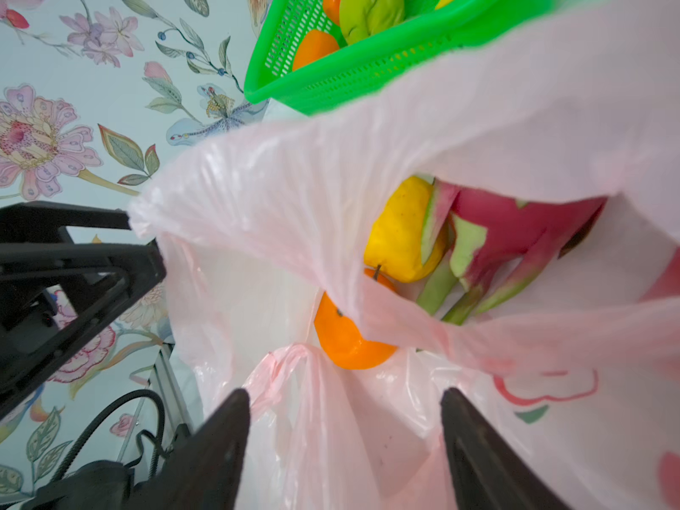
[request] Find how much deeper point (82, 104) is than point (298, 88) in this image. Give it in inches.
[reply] Depth difference is 5.8 inches.
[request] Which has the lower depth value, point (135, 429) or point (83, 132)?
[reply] Point (83, 132) is the nearer one.
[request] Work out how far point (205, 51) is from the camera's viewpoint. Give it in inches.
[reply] I'd estimate 21.1 inches.
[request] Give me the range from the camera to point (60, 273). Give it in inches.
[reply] Point (60, 273) sits about 4.4 inches away.
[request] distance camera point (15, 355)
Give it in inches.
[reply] The camera is 4.4 inches from point (15, 355).
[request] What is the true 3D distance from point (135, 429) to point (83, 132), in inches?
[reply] Roughly 20.1 inches in a straight line.
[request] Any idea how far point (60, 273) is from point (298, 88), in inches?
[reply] 10.5 inches or so.
